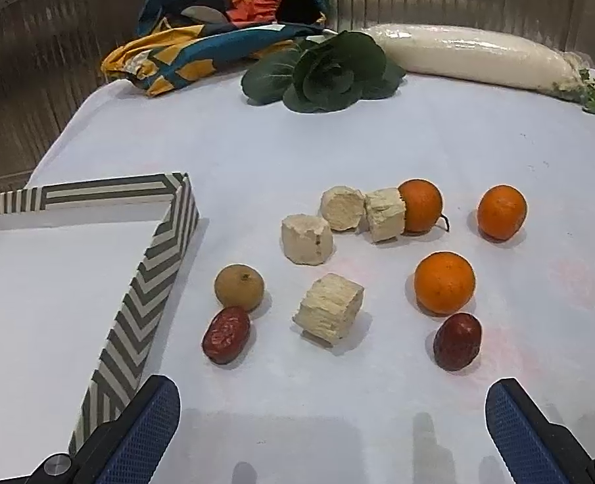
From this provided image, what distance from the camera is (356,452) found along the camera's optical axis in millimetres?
148

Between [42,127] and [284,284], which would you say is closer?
[284,284]

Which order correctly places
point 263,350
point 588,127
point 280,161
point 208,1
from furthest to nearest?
point 208,1 → point 588,127 → point 280,161 → point 263,350

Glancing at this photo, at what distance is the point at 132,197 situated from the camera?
10.33 inches

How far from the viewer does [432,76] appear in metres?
0.454

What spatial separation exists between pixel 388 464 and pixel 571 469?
0.312ft

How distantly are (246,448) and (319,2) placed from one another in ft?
1.939

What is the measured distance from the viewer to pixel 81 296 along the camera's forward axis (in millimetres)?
224

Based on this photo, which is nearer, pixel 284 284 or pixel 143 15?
pixel 284 284

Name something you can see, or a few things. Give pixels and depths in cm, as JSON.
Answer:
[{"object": "striped tray", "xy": [169, 242], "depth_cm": 22.2}, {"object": "worktop", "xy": [470, 124], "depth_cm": 35.5}]

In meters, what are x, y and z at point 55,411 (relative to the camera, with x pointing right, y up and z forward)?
(-0.125, -0.081, 0.166)

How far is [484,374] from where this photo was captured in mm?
168

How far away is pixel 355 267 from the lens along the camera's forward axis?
22.7 centimetres

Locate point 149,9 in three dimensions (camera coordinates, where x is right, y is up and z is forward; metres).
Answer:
(-0.235, 0.363, 0.526)

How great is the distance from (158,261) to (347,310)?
0.340 feet

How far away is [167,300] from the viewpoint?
8.63 inches

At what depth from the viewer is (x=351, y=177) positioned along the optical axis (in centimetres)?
29.4

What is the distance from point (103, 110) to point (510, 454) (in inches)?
21.40
